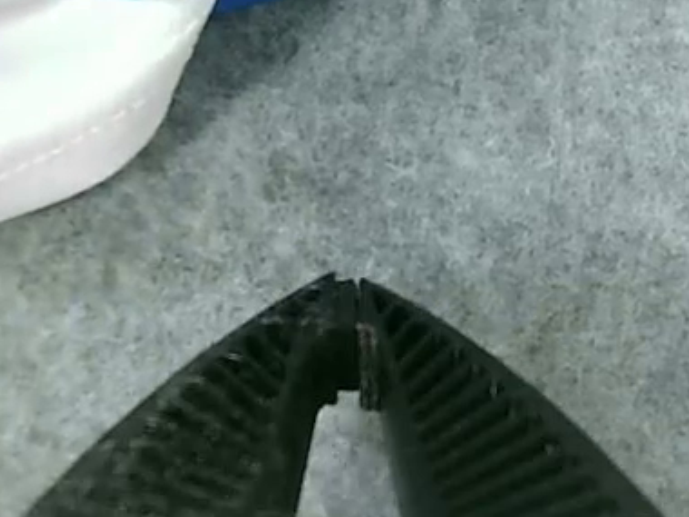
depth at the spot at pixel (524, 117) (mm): 137
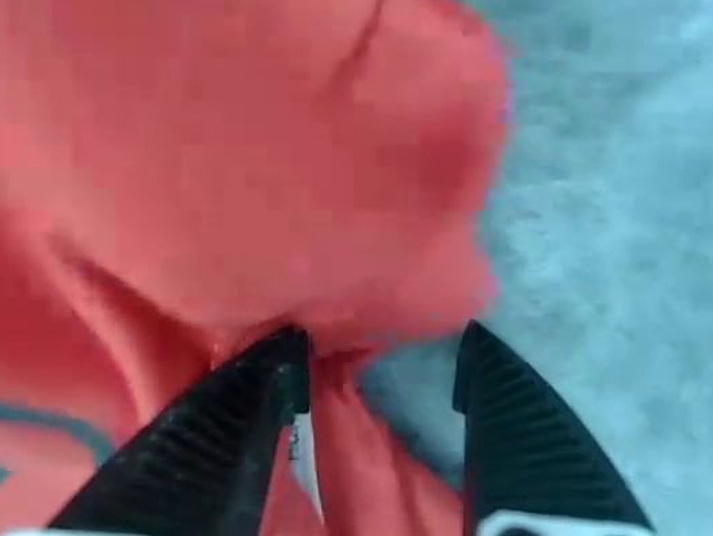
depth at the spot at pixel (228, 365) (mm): 116
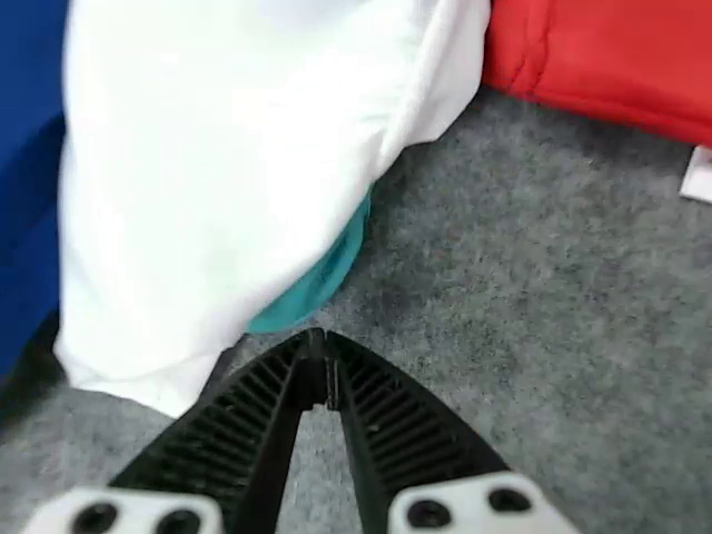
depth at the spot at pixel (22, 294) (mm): 135
